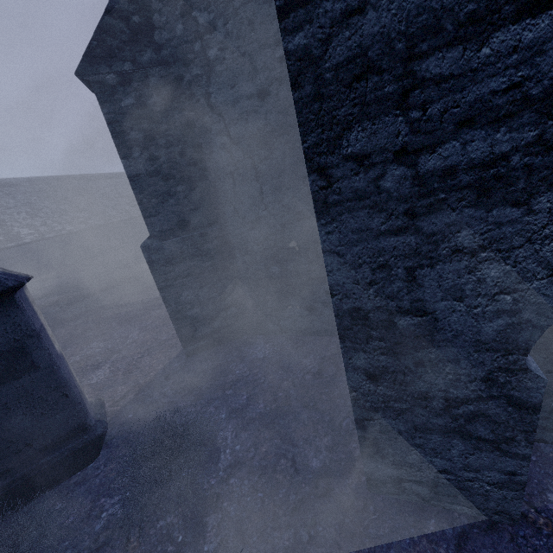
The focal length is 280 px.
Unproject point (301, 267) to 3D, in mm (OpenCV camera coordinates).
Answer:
(429, -153, 4648)

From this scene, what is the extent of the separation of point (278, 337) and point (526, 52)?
4763 millimetres

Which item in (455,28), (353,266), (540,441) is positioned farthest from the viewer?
(540,441)

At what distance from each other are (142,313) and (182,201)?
5.10m

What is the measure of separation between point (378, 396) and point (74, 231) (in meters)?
31.5

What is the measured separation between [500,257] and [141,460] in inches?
147

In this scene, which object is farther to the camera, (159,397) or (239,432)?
(159,397)

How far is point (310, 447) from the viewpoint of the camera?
118 inches

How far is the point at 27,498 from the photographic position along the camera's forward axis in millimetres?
3098

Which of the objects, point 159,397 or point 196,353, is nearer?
point 159,397

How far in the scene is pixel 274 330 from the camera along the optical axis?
5375 mm

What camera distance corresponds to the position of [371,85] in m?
1.38

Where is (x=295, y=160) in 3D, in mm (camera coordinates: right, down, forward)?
(285, -1701, 4047)

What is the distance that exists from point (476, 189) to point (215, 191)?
4.04m

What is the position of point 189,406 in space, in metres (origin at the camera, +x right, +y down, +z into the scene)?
(-1.27, 1.91, 4.05)

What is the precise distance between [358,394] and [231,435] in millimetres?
2031

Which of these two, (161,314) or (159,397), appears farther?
(161,314)

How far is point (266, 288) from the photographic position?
5.08 m

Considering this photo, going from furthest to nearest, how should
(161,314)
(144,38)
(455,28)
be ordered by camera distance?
(161,314) > (144,38) > (455,28)

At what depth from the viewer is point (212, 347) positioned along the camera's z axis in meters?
5.49

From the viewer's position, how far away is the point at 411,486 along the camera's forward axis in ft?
7.44

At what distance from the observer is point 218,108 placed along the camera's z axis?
4184 mm

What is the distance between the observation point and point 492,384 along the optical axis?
1.72 m
